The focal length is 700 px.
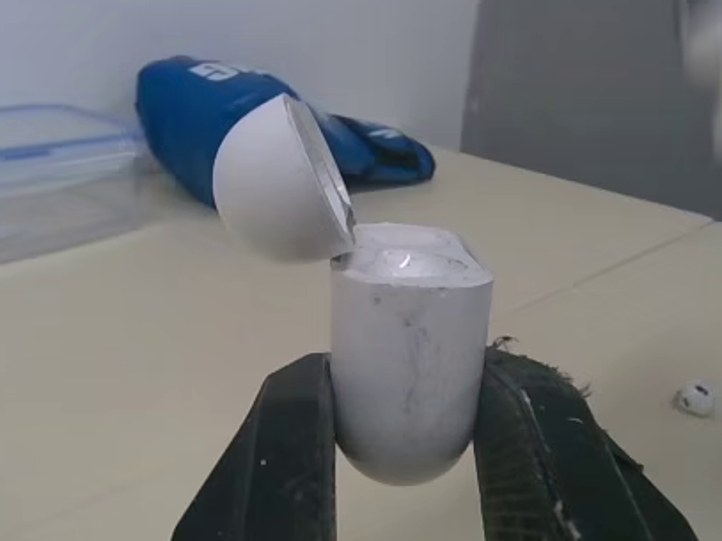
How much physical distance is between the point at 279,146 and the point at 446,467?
45 millimetres

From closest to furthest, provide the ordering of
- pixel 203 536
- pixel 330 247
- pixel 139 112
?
pixel 203 536, pixel 330 247, pixel 139 112

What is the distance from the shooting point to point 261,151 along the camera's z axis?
8.3 centimetres

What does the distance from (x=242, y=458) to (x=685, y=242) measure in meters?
0.627

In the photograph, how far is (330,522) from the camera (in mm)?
62

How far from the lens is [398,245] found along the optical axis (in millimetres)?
86

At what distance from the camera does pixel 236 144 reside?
3.33 inches

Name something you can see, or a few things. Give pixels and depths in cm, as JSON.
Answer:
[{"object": "white earbud case", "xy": [408, 334], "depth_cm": 8.0}]

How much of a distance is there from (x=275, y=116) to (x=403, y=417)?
3.9 centimetres

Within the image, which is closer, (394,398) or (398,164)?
(394,398)

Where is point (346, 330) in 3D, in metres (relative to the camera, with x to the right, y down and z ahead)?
(-0.002, 0.007, 0.084)

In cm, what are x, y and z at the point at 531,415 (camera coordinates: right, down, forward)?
(1.8, 1.6, 7.4)

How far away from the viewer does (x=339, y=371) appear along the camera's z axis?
0.284ft

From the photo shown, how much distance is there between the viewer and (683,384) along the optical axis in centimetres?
36.3

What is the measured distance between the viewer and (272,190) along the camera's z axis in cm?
8.3

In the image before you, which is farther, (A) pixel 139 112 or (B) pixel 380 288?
(A) pixel 139 112

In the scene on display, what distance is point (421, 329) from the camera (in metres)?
0.079
